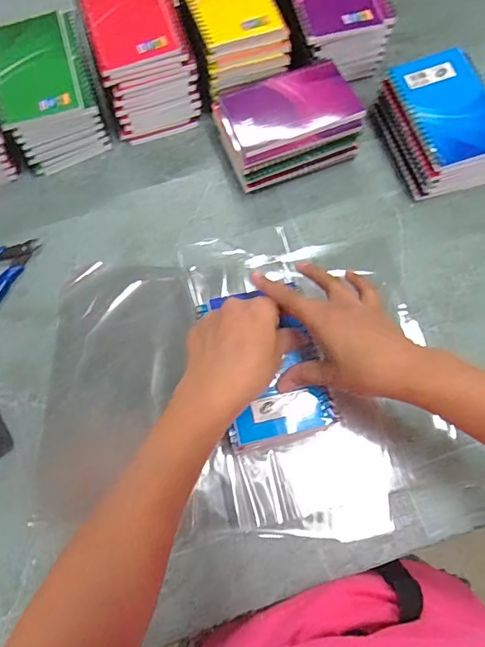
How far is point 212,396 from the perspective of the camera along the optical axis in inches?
12.32

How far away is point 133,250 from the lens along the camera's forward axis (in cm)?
50.9

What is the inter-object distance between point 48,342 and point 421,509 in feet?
1.277

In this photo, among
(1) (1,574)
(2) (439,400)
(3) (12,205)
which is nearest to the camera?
(2) (439,400)

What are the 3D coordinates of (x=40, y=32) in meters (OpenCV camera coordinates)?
(-0.218, -0.313, 0.508)

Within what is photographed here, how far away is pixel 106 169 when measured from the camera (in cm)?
53.8

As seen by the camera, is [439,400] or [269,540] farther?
[269,540]

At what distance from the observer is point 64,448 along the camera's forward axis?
0.447m

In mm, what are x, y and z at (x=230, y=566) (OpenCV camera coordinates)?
(-11, 214, 416)

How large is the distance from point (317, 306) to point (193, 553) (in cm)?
24.4

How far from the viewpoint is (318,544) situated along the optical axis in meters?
0.417

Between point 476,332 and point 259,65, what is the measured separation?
36.1cm

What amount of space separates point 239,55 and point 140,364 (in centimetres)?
34.2

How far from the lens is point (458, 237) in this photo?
1.675ft

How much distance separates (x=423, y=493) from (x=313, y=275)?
223 millimetres

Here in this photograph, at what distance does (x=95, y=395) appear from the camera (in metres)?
0.463

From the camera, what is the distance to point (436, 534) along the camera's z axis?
1.379 ft

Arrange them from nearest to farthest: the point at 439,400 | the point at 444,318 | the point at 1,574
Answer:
the point at 439,400, the point at 1,574, the point at 444,318

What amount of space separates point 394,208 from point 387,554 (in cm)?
34.5

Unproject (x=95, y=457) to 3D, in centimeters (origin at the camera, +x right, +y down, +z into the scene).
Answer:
(-13.9, 12.7, 44.5)

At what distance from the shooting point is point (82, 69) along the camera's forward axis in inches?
19.79

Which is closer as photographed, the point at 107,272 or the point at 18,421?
the point at 18,421

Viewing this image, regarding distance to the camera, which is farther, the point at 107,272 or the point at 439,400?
the point at 107,272
